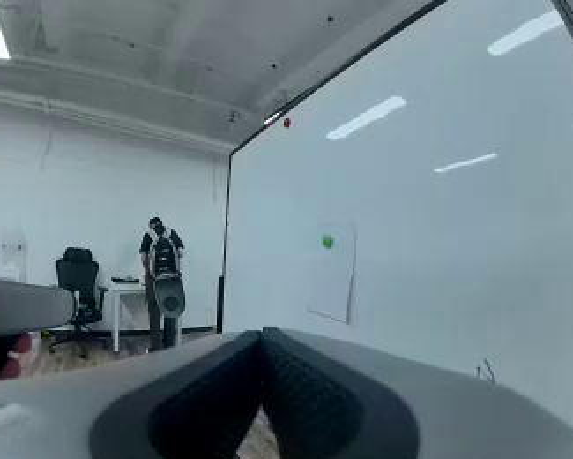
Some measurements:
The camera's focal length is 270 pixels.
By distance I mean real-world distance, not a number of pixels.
Judging from the image, how far is the point at (194, 0) from the point at (501, 135)? A rough figure will do.
10 feet
Which object, the point at (194, 0) or the point at (127, 168), has more distance to the camera?
the point at (127, 168)
Distance from camera: which is greater, the point at (57, 131) or the point at (41, 18)?
the point at (57, 131)
how far away is the point at (57, 131) from the point at (41, 18)
A rough figure will do.
5 feet
For this image, is the camera closer to the point at (210, 85) or not, when compared with the point at (501, 135)? Answer yes or no.
no
Tell me the distance from the viewpoint to the point at (334, 7). A rough figure will do.
8 feet
From the point at (210, 85), how far is the point at (334, 7)? A rough figure will do.
7 feet
